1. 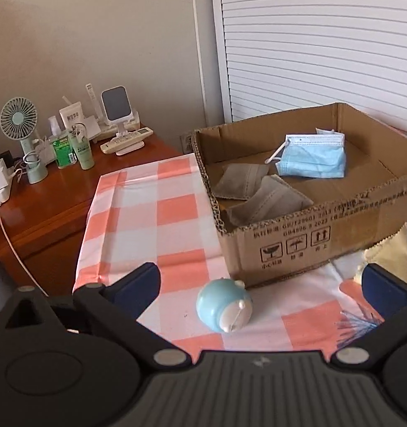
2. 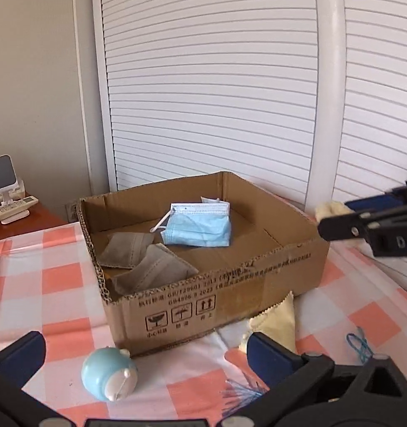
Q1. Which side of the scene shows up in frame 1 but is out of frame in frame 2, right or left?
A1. left

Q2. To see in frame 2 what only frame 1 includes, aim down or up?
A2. down

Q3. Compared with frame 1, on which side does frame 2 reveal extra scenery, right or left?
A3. right

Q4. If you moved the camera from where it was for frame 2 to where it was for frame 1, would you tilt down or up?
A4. down

